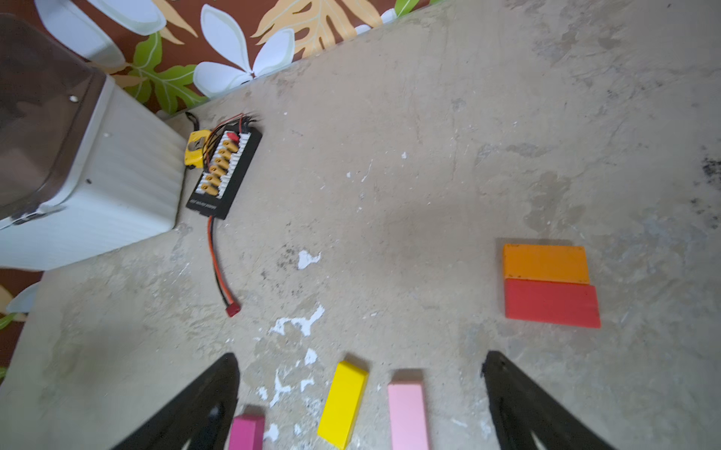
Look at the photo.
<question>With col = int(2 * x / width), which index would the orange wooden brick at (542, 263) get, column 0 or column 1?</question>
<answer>Column 1.</answer>
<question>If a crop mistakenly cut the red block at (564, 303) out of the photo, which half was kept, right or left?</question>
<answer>Left.</answer>
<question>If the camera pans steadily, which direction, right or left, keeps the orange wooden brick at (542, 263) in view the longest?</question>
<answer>Right.</answer>
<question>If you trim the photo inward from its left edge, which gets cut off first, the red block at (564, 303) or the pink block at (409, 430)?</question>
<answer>The pink block.</answer>
